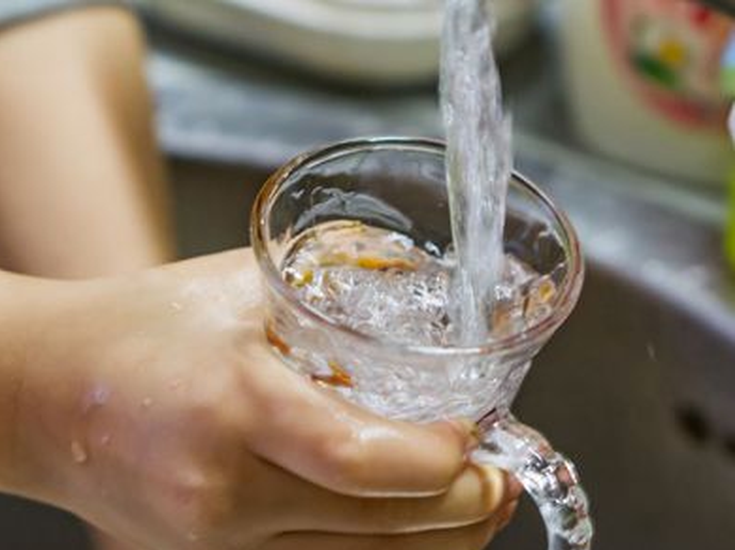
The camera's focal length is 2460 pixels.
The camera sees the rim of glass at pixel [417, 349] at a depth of 49.6 centimeters.
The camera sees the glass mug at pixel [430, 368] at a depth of 50.4 centimeters.
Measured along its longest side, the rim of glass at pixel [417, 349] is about 7.0 centimeters.
